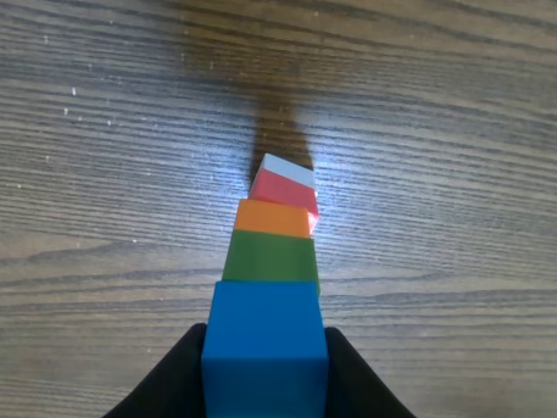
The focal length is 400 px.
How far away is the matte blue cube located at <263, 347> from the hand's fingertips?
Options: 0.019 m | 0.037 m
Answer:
0.019 m
